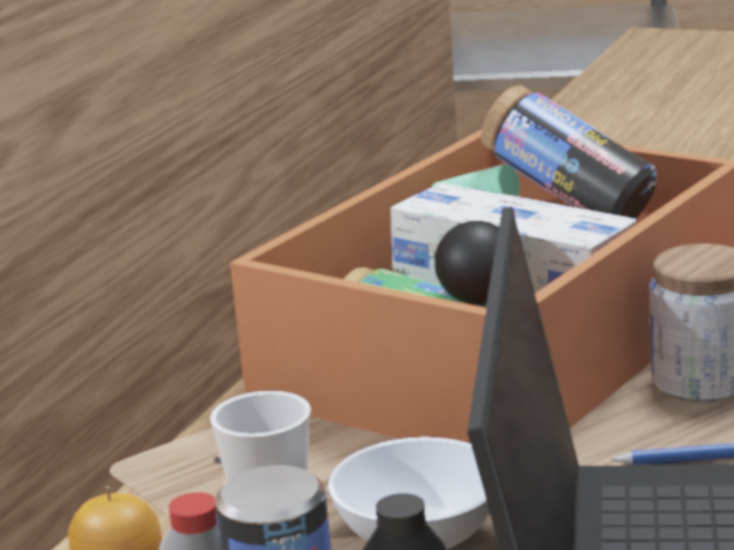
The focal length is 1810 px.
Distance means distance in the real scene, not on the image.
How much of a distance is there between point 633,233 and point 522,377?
1.139 feet

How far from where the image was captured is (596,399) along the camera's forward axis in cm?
141.2

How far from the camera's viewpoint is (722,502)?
123.6cm

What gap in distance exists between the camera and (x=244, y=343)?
1453 mm

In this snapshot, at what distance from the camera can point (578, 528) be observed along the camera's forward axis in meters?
1.221

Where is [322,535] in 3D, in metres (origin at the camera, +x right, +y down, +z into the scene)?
(-0.026, 0.154, 1.072)

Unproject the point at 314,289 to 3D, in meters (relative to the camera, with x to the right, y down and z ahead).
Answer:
(-0.041, 0.011, 1.388)

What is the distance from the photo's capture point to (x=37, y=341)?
1.713 m

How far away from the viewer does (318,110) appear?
2228 millimetres

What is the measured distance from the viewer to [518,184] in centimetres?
156.8

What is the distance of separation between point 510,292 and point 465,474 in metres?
0.193

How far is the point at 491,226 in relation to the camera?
1.402 metres

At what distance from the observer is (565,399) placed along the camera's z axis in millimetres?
1370

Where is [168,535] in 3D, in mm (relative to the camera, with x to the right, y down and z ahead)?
(-123, 161, 1119)

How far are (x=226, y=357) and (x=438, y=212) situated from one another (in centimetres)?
61.9

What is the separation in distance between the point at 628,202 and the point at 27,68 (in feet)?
1.856
